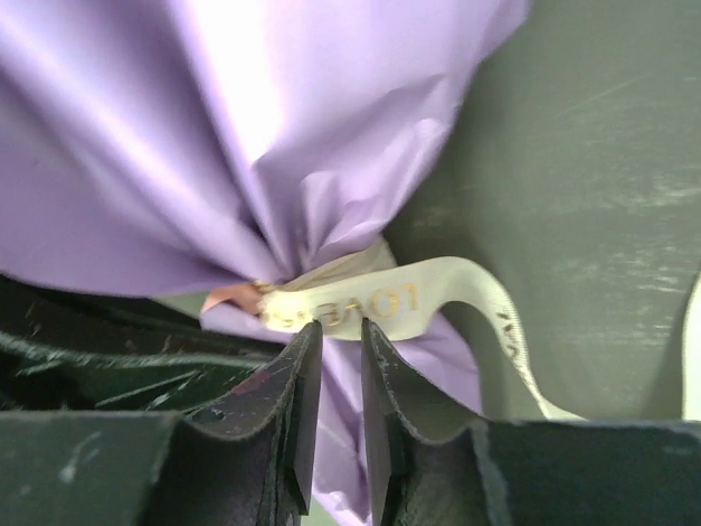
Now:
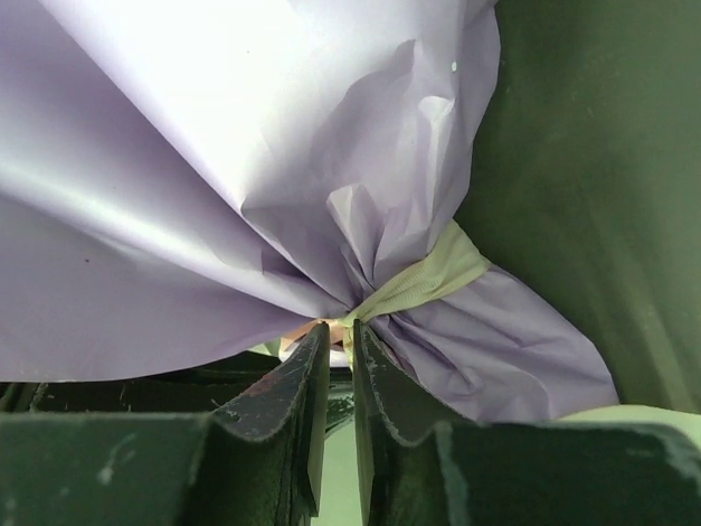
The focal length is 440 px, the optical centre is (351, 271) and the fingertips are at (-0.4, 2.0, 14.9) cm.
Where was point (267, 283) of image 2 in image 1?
[234, 237]
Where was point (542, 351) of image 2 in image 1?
[431, 347]
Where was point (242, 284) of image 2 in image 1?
[211, 230]
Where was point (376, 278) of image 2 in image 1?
[317, 257]
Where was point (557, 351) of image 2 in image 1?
[441, 348]
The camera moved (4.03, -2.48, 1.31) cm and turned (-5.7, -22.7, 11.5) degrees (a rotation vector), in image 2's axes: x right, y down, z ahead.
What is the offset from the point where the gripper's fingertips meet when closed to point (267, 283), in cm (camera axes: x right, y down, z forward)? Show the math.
In image 1: (234, 237)
Lens distortion: small
Corrected for the turn = (234, 237) rotated by (5.7, 22.7, -11.5) degrees = (401, 200)
Parallax in x = 401 - 267 = 134 px
Pixels from centre = 401 - 351 = 50 px
Depth = (focal length · move right - pixels from centre · move ahead) / parallax = (440 · 4.03 - 50 · 1.31) / 134 = (1773.2 - 65.5) / 134 = 1707.7 / 134 = 12.7 cm
Right of the camera = (x - centre x) · depth / focal length = (267 - 351) · 12.7 / 440 = -2.4 cm
Down from the camera = (y - centre y) · depth / focal length = (283 - 271) · 12.7 / 440 = 0.3 cm
From the fingertips = (right, down, depth) - fingertips = (-2.4, 0.3, 12.7) - (-0.4, 2.0, 14.9) = (-2.0, -1.7, -2.2) cm
Would closing now pinch that exact spot? no
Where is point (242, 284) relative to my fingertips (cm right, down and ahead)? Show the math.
In image 1: (211, 230)
Lens distortion: small
Corrected for the turn = (211, 230) rotated by (5.7, 22.7, -11.5) degrees = (379, 199)
Parallax in x = 379 - 242 = 137 px
Pixels from centre = 379 - 351 = 28 px
Depth = (focal length · move right - pixels from centre · move ahead) / parallax = (440 · 4.03 - 28 · 1.31) / 137 = (1773.2 - 36.68) / 137 = 1736.52 / 137 = 12.7 cm
Right of the camera = (x - centre x) · depth / focal length = (242 - 351) · 12.7 / 440 = -3.1 cm
Down from the camera = (y - centre y) · depth / focal length = (284 - 271) · 12.7 / 440 = 0.4 cm
From the fingertips = (right, down, depth) - fingertips = (-3.1, 0.4, 12.7) - (-0.4, 2.0, 14.9) = (-2.7, -1.6, -2.2) cm
Would closing now pinch that exact spot? no
